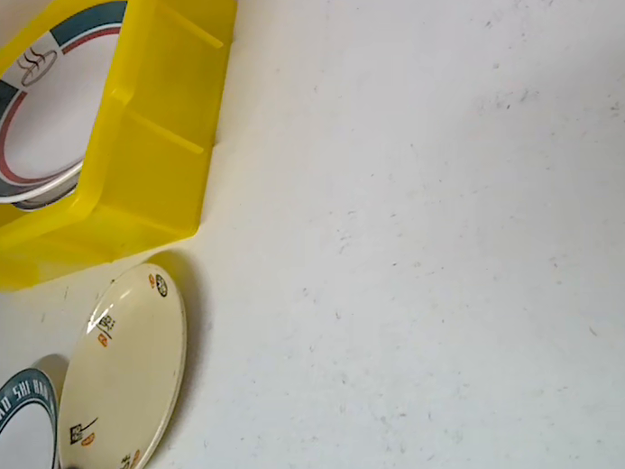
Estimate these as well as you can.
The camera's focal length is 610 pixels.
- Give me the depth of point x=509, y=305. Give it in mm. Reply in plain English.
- The z-distance from the camera to point x=509, y=305 is 277 mm.
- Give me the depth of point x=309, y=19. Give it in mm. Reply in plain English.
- The z-distance from the camera to point x=309, y=19 is 460 mm.
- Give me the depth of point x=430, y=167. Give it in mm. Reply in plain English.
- The z-distance from the camera to point x=430, y=167 is 333 mm.
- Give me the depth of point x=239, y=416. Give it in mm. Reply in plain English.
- The z-distance from the camera to point x=239, y=416 is 387 mm.
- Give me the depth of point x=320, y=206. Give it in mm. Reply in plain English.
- The z-distance from the camera to point x=320, y=206 is 389 mm.
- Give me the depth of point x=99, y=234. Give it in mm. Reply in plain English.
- The z-distance from the camera to point x=99, y=234 is 476 mm.
